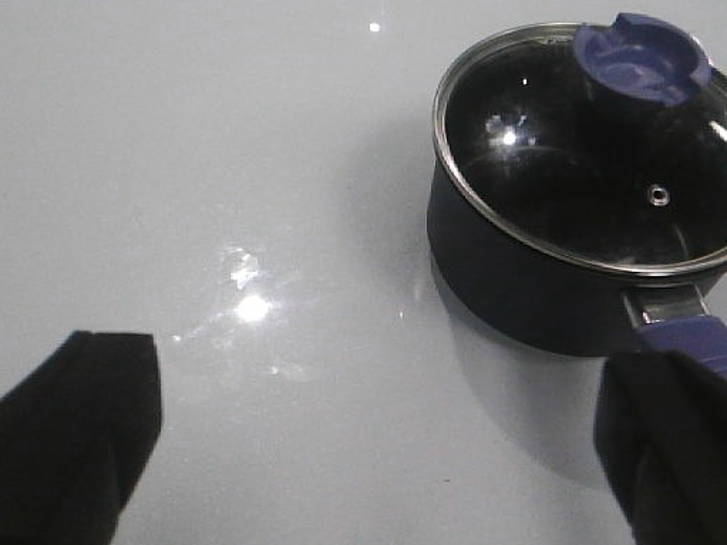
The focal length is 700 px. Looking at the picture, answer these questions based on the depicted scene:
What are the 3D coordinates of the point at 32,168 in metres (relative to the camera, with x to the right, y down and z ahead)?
(-0.201, -0.063, 0.428)

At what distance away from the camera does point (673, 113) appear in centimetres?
29.8

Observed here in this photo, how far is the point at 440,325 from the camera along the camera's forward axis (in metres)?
0.38

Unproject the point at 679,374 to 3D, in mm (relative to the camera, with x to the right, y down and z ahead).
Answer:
(43, 14, 95)

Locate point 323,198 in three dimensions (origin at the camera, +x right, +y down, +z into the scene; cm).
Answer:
(-2.4, -4.5, 42.6)

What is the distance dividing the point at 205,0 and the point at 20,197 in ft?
0.70

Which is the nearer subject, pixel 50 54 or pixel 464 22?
pixel 50 54

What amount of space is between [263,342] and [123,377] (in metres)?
0.28

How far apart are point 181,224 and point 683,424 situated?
358mm

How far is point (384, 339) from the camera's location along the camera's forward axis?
0.38 meters

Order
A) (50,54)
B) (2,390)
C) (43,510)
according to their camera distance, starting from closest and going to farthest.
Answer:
(43,510)
(2,390)
(50,54)

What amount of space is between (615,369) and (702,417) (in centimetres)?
1.4

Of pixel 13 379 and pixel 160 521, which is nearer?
pixel 160 521

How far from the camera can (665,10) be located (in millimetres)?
547

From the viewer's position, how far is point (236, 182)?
430 millimetres

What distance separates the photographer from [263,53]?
0.50 m

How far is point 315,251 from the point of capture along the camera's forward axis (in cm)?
40.5

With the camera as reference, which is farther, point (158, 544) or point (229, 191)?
point (229, 191)

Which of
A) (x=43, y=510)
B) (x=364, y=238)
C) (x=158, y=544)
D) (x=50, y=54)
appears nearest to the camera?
(x=43, y=510)

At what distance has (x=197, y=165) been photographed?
43.6cm

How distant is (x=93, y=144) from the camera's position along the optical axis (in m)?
0.44

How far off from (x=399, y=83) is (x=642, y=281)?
0.829ft

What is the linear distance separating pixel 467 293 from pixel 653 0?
0.35 meters
